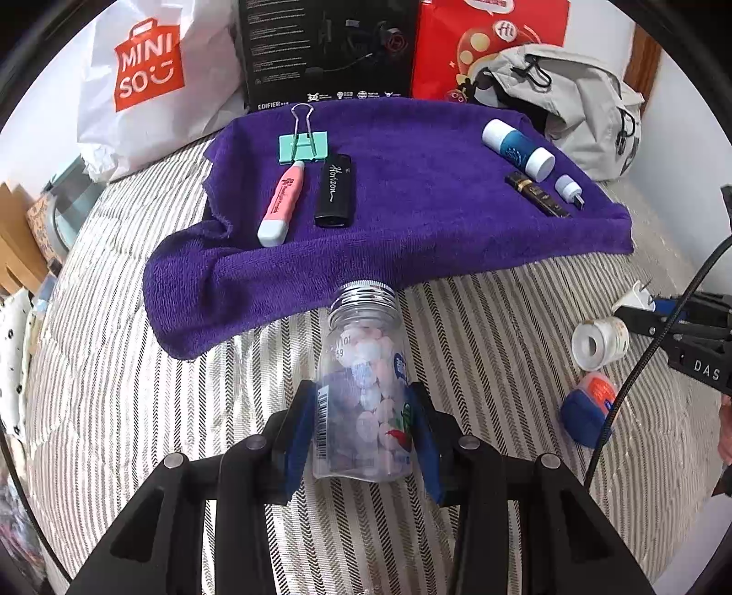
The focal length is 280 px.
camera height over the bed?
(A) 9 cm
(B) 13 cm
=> (B) 13 cm
